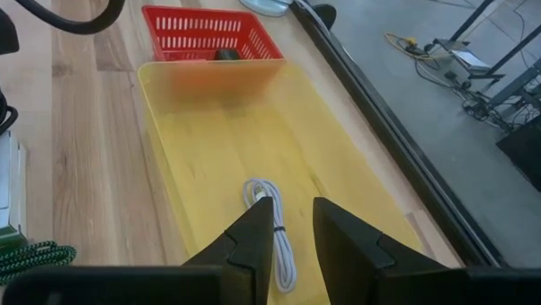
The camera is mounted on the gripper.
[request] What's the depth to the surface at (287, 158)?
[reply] around 35.4 cm
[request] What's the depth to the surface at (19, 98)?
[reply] around 28.4 cm
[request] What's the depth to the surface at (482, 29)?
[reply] around 303.4 cm
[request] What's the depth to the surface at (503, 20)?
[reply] around 294.7 cm
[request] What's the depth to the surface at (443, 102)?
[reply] around 246.4 cm
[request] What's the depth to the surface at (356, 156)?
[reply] around 31.2 cm
